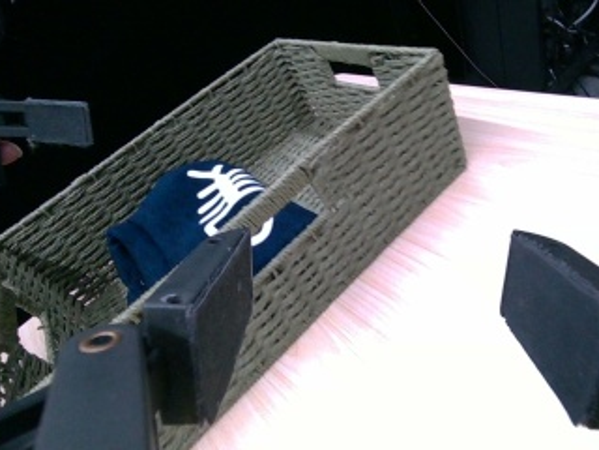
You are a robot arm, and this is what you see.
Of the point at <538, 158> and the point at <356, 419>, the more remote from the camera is the point at <538, 158>.
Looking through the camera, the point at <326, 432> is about 27 centimeters away.
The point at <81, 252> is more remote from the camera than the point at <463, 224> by 13 centimeters.
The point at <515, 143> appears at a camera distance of 38 centimeters.
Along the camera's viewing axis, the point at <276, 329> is 31 centimeters out.
